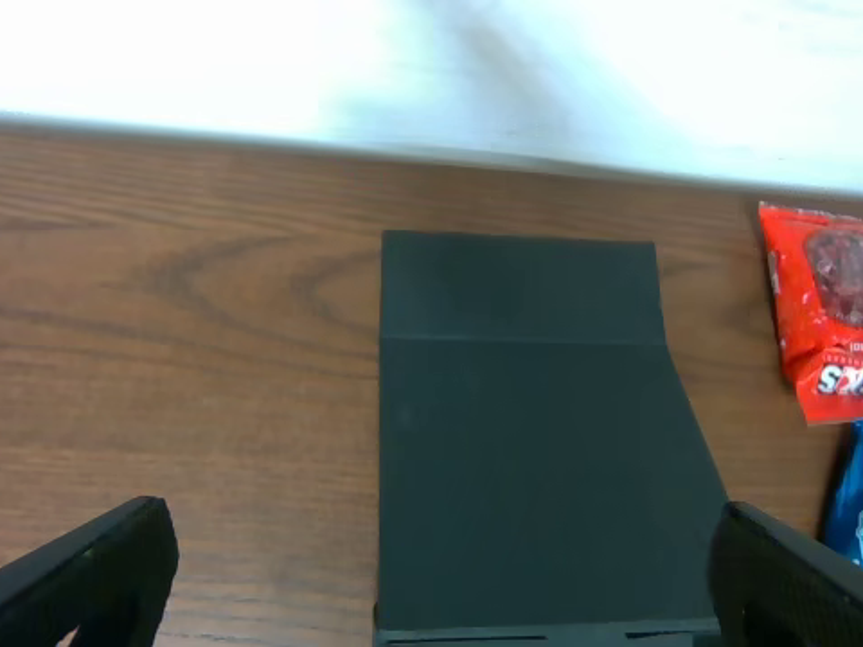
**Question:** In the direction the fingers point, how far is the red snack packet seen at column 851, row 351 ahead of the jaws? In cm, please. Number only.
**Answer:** 27.6

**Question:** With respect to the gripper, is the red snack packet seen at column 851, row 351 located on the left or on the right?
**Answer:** right

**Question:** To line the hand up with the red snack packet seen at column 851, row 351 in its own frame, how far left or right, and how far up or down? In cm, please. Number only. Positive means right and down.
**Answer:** (28.1, 11.8)

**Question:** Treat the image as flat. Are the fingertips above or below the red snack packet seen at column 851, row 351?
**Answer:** below

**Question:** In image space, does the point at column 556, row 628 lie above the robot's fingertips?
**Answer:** no

